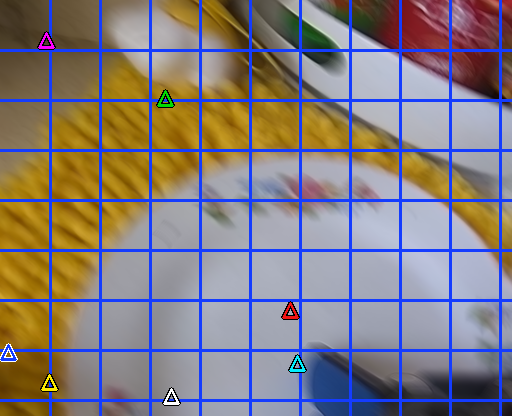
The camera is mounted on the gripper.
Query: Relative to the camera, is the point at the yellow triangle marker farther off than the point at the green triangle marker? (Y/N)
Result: N
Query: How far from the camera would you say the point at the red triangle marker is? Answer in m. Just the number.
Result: 0.170
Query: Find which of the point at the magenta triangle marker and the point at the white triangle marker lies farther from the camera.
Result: point at the magenta triangle marker
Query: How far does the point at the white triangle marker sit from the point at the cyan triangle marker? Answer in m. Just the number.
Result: 0.045
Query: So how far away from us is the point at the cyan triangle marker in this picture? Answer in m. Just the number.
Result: 0.160
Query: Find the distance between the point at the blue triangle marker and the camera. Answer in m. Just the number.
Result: 0.142
